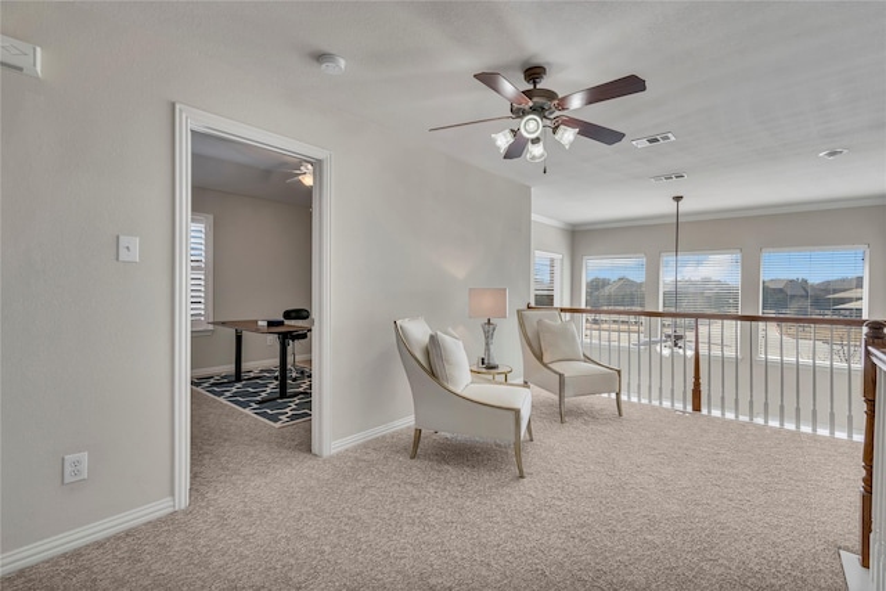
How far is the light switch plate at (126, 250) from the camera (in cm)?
214.3
